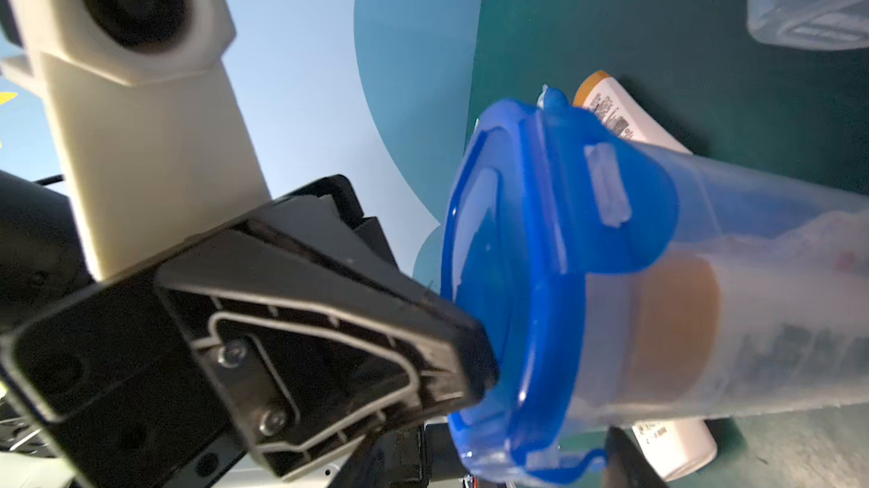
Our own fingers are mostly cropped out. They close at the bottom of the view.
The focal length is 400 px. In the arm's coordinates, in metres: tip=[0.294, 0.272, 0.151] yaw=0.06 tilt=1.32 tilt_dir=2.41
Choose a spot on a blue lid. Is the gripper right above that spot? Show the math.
Blue lid: at (564, 203)
Going straight down, the gripper lands at: (487, 458)
Gap right in the picture ≈ 0.032 m
Gap up in the picture ≈ 0.050 m
Picture right, in the arm's axes = (cos(yaw), sin(yaw)) = (cos(0.06), sin(0.06)) = (0.998, 0.060)
Picture up, in the arm's axes = (-sin(yaw), cos(yaw)) = (-0.060, 0.998)
Move = gap right · picture right + gap up · picture up = 0.032 · (0.998, 0.060) + 0.050 · (-0.060, 0.998) = (0.029, 0.052) m
Target = tip + move = (0.294, 0.272) + (0.029, 0.052) = (0.323, 0.324) m
Length of the move = √(0.029² + 0.052²) = 0.060 m
Lined up (within 0.02 m)? 0.060 ≥ 0.02, so no
